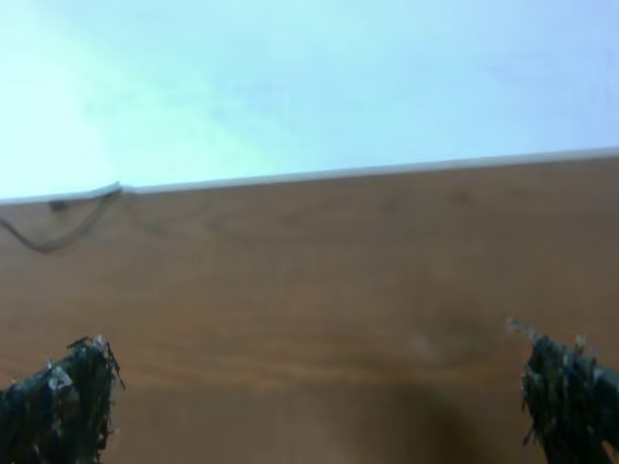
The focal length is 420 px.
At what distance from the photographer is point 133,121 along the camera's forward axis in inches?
23.95

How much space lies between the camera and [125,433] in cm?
35.9

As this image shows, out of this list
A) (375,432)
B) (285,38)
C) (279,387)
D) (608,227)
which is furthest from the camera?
(285,38)

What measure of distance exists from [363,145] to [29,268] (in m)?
0.494

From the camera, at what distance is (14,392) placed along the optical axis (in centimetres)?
7.1

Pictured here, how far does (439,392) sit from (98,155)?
590 mm

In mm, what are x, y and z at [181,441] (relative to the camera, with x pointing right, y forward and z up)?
(-107, 347, -174)

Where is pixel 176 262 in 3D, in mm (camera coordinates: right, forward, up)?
(-169, 531, -38)

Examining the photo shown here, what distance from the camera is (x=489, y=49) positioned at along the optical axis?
0.498m

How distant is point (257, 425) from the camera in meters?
0.348

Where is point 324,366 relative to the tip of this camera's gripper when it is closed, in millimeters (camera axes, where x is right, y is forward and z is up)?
(14, 287, -88)

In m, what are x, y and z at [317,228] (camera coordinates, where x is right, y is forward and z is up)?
(0.011, 0.538, 0.004)

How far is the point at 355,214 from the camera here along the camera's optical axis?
550 mm

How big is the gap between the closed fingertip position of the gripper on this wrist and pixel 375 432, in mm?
270

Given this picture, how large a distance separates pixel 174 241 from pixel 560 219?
0.481m

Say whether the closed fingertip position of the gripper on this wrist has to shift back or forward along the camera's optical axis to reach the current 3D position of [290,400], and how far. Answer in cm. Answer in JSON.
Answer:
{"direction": "forward", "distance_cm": 26.7}

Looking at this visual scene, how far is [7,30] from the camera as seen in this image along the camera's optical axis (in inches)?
21.41

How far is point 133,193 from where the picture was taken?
2.249 ft

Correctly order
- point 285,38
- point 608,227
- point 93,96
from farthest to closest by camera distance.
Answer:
1. point 93,96
2. point 285,38
3. point 608,227

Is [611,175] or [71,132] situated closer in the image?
[611,175]

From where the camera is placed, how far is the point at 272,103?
1.866 ft

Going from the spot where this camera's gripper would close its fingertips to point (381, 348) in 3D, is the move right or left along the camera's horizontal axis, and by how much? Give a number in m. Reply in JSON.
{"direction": "right", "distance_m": 0.067}

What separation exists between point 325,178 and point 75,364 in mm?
560

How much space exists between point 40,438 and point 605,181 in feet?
2.044

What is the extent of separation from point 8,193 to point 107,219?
0.780 ft
